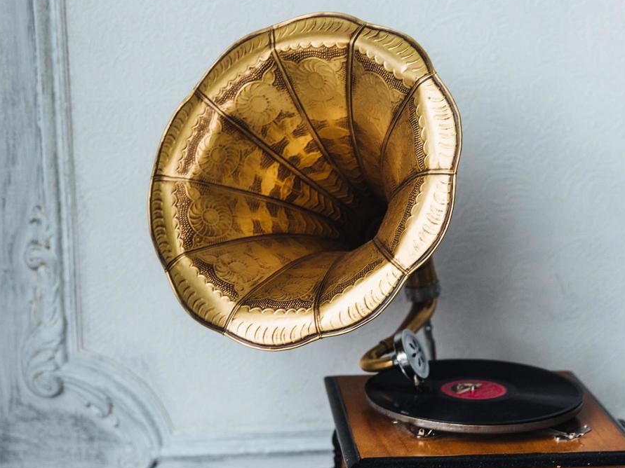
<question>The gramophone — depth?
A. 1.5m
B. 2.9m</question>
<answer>A. 1.5m</answer>
